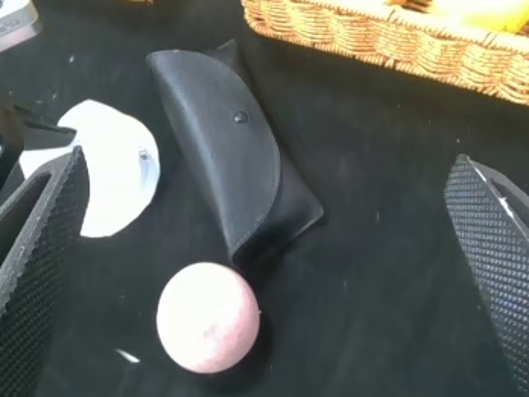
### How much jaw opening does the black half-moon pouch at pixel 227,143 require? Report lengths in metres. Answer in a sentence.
The real width of the black half-moon pouch at pixel 227,143 is roughly 0.06m.

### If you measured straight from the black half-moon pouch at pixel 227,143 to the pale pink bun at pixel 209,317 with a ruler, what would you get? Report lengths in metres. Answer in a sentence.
A straight line from the black half-moon pouch at pixel 227,143 to the pale pink bun at pixel 209,317 would be 0.12m long.

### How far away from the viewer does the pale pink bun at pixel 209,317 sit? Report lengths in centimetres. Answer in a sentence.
Along the camera's viewing axis, the pale pink bun at pixel 209,317 is 30cm out.

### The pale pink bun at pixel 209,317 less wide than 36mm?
no

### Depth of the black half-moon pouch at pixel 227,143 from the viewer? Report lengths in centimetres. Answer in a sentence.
The black half-moon pouch at pixel 227,143 sits 34cm from the camera.

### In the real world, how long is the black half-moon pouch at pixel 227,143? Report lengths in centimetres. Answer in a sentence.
Along its longest axis, the black half-moon pouch at pixel 227,143 measures 17cm.

